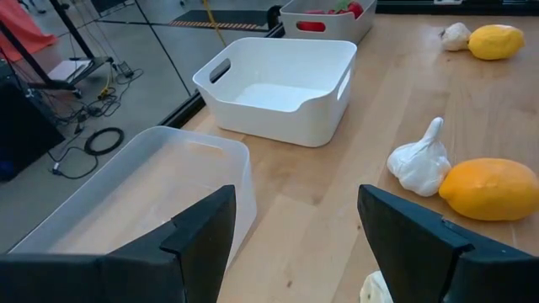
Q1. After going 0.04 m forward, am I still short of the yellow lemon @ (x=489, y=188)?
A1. yep

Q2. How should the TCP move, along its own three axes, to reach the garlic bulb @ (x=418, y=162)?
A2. The TCP reaches the garlic bulb @ (x=418, y=162) after a tool-frame translation of 12.9 cm right, 4.1 cm down and 14.5 cm forward.

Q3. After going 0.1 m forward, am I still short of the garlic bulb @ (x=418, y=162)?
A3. yep

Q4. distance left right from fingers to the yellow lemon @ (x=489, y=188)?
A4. Roughly 16.8 cm right for the yellow lemon @ (x=489, y=188).

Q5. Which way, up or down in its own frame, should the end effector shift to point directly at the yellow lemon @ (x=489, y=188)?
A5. For pointing at the yellow lemon @ (x=489, y=188), the required vertical shift in the end effector's frame is down.

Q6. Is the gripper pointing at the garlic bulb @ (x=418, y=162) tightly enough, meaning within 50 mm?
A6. nope

